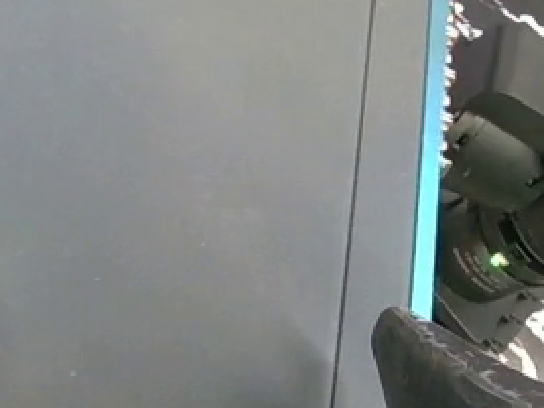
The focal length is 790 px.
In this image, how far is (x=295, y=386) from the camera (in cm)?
17.1

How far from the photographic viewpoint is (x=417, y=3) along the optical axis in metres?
0.223

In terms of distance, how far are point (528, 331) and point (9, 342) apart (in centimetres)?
44.2

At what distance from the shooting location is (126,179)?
18.6 centimetres

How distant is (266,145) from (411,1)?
6.3 centimetres

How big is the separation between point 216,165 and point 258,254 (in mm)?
25

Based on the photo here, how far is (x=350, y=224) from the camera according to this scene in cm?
19.0

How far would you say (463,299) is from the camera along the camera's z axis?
41.6cm

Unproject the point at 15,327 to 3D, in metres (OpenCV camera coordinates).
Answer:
(-0.056, 0.027, 0.166)

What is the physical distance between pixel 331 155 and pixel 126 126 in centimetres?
5.1

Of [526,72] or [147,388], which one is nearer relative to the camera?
[147,388]

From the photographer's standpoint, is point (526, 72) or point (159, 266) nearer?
point (159, 266)

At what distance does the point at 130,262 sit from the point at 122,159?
0.027 meters

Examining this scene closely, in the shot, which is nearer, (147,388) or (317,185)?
(147,388)

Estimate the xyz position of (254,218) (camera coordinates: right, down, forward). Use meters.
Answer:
(-0.004, 0.003, 0.187)

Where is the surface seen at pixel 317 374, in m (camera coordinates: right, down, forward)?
(0.010, 0.037, 0.173)

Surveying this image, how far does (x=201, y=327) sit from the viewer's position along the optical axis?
0.568 feet

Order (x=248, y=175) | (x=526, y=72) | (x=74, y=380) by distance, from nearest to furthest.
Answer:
(x=74, y=380) < (x=248, y=175) < (x=526, y=72)

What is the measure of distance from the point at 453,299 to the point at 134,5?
26.2 centimetres

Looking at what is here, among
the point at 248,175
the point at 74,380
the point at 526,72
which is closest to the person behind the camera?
the point at 74,380

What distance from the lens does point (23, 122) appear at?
0.188 meters

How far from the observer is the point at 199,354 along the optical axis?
0.170 metres

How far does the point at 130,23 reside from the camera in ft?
0.676
